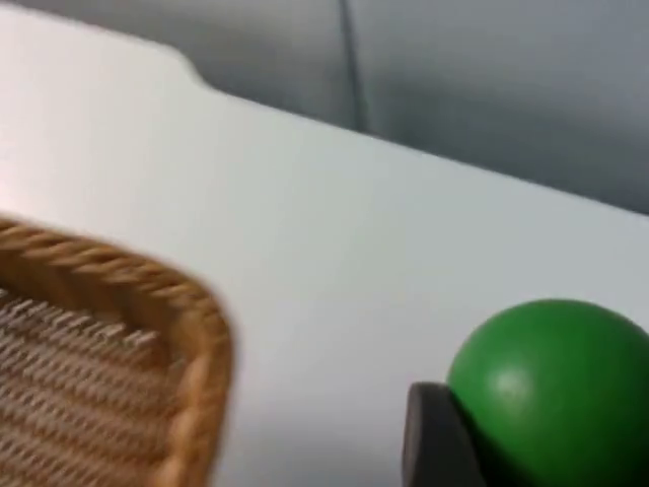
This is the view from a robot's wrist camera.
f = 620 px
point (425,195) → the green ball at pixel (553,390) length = 36 centimetres
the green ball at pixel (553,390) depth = 10 centimetres
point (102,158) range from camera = 48 centimetres
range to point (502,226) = 43 centimetres
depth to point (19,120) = 50 centimetres
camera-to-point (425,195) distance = 45 centimetres
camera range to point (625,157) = 48 centimetres
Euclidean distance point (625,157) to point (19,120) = 47 centimetres
